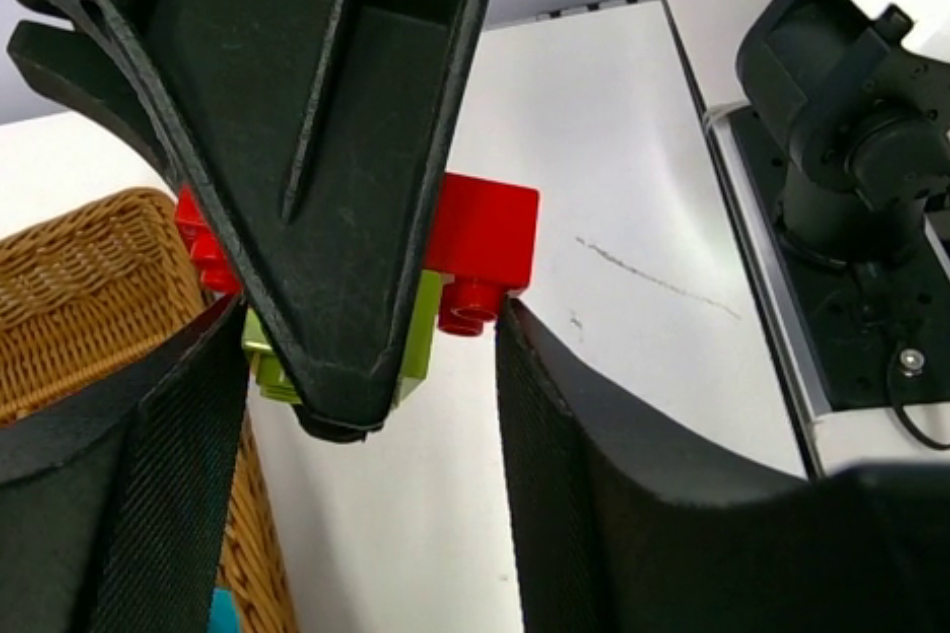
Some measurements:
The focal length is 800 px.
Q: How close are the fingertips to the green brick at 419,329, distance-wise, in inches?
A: Around 0.5 inches.
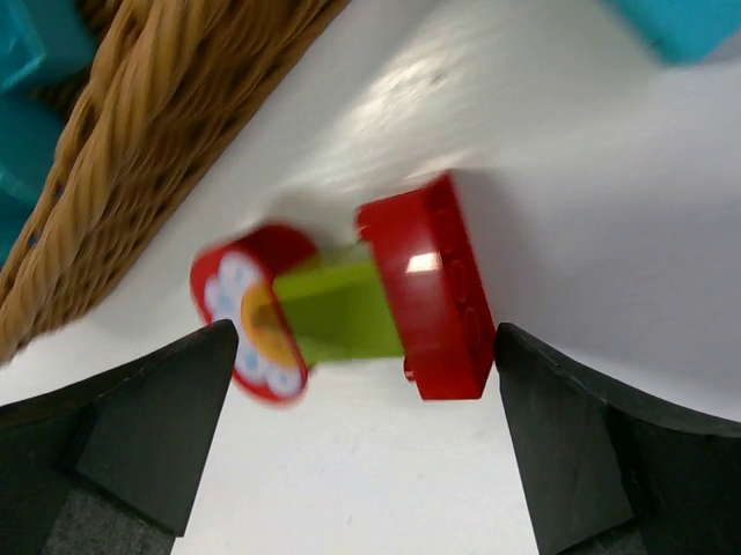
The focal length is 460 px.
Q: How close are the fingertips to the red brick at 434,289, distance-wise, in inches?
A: Around 1.5 inches.
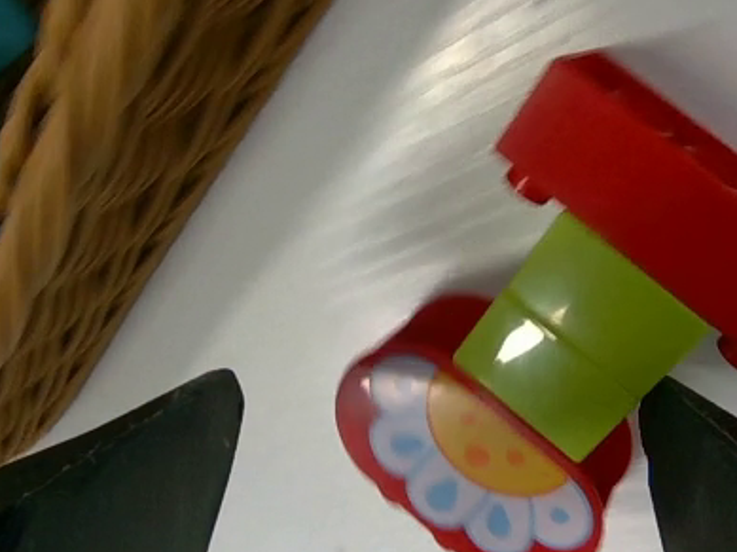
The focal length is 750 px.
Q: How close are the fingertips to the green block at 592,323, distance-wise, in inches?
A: Around 1.4 inches.
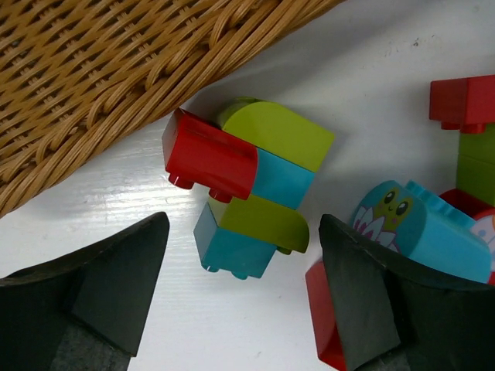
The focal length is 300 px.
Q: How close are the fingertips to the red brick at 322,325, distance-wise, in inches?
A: Around 2.4 inches.
